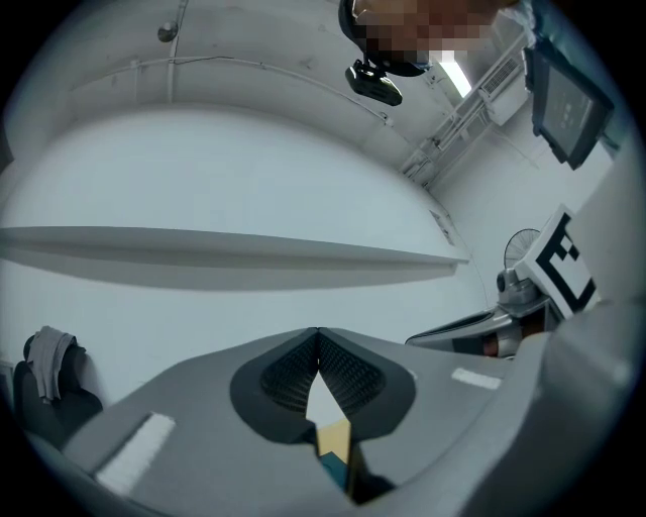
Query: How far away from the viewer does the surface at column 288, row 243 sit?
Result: Roughly 24.4 in.
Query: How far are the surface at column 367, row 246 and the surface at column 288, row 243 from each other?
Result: I'd say 16.4 in.
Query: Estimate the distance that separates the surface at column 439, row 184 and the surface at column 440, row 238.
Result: About 76.2 in, straight-line.
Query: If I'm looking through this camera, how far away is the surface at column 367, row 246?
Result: About 30.9 in.
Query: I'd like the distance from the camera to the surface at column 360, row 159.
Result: It's roughly 61.7 in from the lens.
